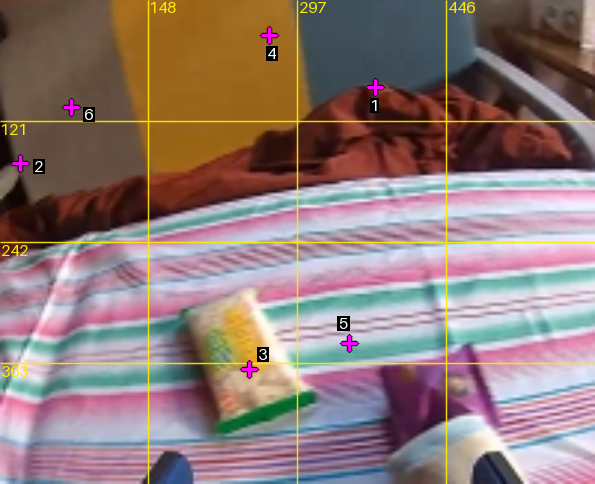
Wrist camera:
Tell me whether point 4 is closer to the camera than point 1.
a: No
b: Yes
a
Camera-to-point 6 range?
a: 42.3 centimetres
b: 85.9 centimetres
b
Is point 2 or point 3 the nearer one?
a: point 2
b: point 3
b
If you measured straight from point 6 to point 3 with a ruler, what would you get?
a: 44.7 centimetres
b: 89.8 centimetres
b
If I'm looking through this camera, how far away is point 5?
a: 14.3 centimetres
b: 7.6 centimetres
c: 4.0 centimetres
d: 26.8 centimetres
d
